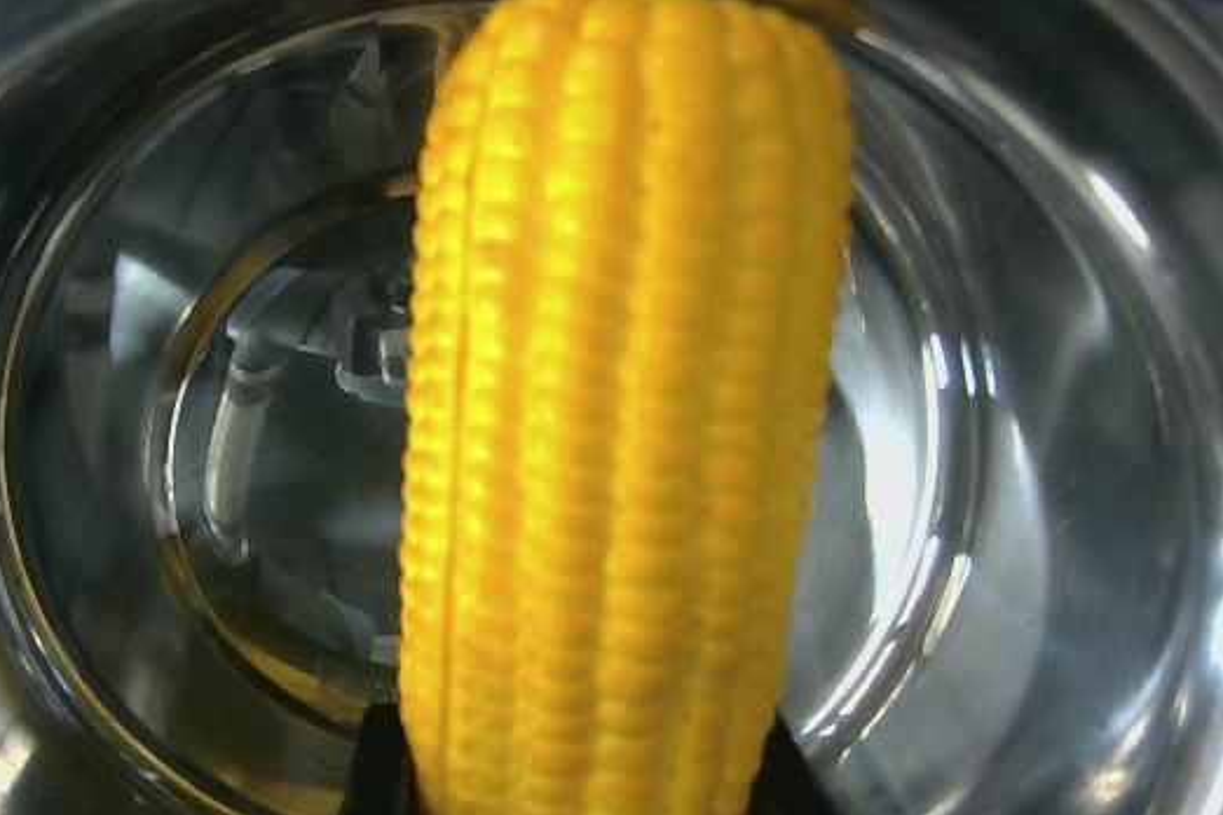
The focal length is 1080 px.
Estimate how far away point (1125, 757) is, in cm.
16.8
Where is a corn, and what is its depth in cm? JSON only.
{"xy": [633, 169], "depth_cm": 10.8}
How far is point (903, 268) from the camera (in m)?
0.189
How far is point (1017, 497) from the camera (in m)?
0.187
